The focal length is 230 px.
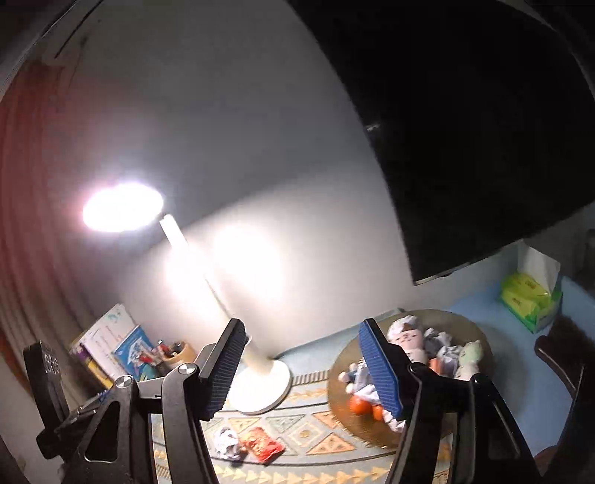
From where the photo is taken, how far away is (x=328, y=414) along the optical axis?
0.356 meters

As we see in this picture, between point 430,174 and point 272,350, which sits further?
point 272,350

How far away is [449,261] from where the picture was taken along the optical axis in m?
0.319

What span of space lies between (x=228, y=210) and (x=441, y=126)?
0.422 metres

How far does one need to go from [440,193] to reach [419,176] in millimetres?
42

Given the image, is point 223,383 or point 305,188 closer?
point 223,383

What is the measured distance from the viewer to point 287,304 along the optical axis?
1.701 ft

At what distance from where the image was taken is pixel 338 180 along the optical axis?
0.404 m

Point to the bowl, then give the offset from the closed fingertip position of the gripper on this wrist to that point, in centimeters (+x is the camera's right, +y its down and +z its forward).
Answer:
(465, 328), offset (28.7, 7.8, 18.2)

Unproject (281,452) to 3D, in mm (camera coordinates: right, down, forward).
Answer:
(-33, 338, 304)

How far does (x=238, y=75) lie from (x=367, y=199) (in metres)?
0.375

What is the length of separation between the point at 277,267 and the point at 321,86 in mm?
385

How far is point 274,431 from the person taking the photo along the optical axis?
356mm

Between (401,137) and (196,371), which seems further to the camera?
(401,137)

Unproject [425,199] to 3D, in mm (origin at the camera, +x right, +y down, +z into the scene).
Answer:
(184, -92, 290)

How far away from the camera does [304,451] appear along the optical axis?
294 mm

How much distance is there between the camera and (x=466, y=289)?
1.451 feet

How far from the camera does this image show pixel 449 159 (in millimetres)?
259
